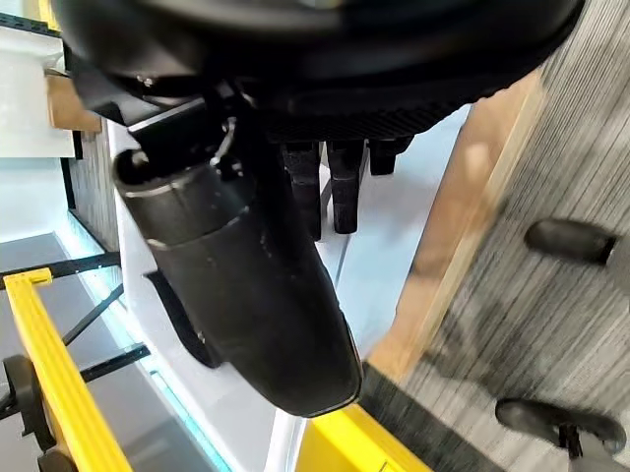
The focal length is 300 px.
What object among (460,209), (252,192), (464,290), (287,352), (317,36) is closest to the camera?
(317,36)

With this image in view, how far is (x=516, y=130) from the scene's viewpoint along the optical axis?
0.438 meters

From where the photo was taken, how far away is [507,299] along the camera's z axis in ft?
1.788

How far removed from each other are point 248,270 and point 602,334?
0.642m

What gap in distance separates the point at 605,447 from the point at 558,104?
57.1cm

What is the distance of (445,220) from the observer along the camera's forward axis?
1.447 feet

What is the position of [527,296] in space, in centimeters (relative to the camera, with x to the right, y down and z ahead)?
(37.6, 9.4, 52.7)

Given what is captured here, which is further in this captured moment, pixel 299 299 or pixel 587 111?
pixel 587 111

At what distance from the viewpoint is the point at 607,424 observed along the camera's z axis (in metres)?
0.475

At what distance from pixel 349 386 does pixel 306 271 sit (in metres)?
0.048

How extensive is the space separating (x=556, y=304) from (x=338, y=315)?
58.1 centimetres

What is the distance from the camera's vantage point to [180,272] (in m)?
0.068

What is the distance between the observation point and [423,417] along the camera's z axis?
65.4 cm

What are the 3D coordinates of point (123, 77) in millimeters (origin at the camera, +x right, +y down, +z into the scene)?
(-32, -28, 51)

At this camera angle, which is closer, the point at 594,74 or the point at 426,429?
the point at 594,74

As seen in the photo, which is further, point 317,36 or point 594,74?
point 594,74

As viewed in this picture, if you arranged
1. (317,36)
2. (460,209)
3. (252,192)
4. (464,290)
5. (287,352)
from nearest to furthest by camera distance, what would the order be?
(317,36) < (252,192) < (287,352) < (460,209) < (464,290)

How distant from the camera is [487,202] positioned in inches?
19.00

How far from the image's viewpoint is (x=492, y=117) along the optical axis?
397mm

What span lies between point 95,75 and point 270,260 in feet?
0.157

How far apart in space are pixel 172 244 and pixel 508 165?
0.547m

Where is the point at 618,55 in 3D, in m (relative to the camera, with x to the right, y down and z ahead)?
(0.454, -0.280, 0.433)

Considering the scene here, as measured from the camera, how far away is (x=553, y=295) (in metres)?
0.506
